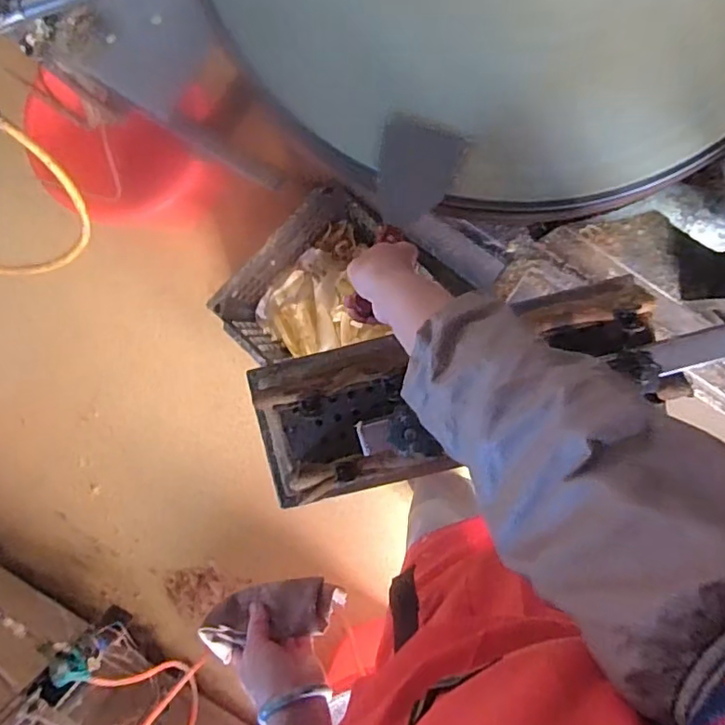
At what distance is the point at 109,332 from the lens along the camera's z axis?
1247mm

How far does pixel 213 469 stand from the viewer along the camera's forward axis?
4.542ft

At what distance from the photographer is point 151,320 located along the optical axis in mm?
1273

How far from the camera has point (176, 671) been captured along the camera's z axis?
121.3 cm

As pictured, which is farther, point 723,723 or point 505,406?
point 505,406

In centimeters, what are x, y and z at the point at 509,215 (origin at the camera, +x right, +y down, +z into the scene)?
(16.0, -16.0, 60.4)

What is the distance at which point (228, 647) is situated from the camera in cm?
57.0

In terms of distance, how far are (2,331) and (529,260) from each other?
1111 millimetres

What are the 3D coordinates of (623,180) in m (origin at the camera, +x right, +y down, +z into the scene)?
(0.266, -0.185, 0.568)

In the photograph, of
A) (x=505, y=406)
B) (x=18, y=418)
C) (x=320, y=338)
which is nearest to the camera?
(x=505, y=406)

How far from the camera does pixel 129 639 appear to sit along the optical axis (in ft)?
4.024

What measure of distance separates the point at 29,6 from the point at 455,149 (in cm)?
43.5

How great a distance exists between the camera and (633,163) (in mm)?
566

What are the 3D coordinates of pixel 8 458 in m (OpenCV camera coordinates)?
(-0.854, 0.232, 1.344)

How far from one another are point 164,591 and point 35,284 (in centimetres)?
78.1

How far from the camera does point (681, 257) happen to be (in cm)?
63.1

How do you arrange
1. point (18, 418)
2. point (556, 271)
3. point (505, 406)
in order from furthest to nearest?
point (18, 418) → point (556, 271) → point (505, 406)

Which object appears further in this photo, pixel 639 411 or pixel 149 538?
pixel 149 538

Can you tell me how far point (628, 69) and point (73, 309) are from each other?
1120mm

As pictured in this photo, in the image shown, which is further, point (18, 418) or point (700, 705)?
point (18, 418)

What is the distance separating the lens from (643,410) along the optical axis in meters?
0.269

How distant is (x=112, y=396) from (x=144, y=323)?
185 millimetres

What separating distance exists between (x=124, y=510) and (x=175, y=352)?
40.2cm
